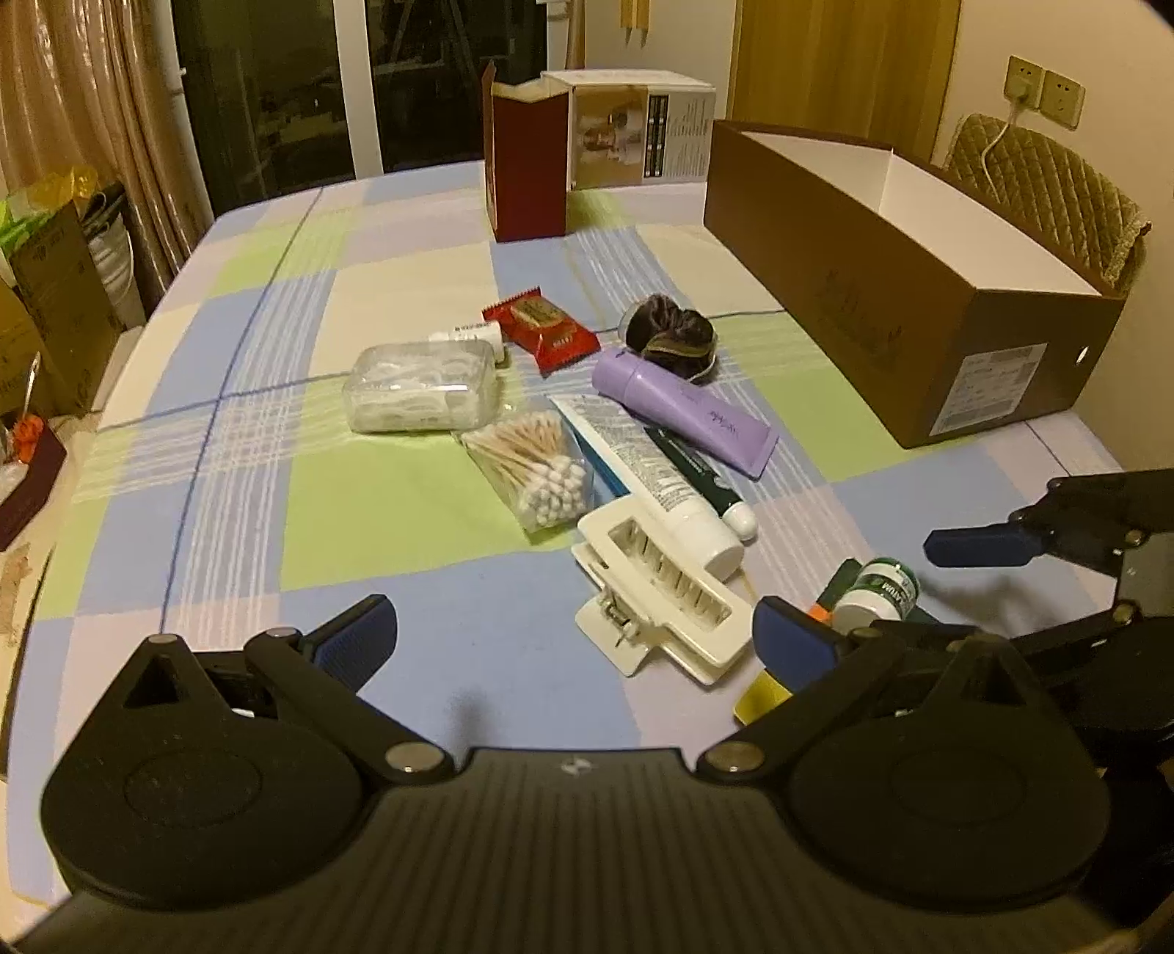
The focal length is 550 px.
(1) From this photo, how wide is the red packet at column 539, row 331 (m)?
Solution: 0.036
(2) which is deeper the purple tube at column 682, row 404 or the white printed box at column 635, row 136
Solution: white printed box
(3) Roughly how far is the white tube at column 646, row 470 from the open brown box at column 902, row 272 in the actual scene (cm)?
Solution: 19.8
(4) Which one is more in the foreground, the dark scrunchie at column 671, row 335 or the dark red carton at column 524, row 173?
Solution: dark scrunchie
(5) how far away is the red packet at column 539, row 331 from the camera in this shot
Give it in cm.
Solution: 34.3
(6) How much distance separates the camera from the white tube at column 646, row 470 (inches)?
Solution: 10.1
